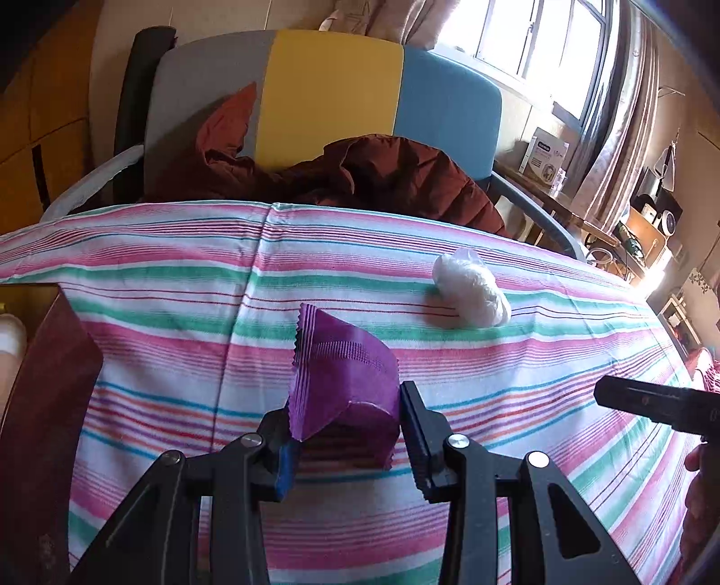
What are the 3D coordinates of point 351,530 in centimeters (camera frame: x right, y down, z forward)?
(-0.1, 8.8, 8.8)

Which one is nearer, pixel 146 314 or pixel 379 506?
pixel 379 506

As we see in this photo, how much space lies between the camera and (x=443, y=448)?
74 mm

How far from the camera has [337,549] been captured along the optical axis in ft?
0.265

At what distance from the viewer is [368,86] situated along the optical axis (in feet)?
1.870

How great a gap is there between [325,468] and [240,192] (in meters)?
0.483

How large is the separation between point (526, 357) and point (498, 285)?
8.9cm

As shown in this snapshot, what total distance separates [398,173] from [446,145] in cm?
44.3

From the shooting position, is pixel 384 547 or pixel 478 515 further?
pixel 384 547

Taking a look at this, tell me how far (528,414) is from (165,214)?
35.9 cm

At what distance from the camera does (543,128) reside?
35.38 inches

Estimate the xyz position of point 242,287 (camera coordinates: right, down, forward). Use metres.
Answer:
(-0.074, -0.018, 0.174)

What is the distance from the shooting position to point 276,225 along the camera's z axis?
0.239 m

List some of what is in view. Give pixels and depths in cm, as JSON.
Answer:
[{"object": "purple packet", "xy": [341, 373], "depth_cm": 9.1}, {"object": "striped cloth", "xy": [517, 396], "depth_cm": 15.3}]

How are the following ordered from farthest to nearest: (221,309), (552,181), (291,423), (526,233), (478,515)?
1. (526,233)
2. (552,181)
3. (221,309)
4. (291,423)
5. (478,515)

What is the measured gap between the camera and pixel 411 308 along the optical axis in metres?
0.190

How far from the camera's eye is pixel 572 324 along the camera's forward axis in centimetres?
23.6

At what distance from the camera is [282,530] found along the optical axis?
83mm
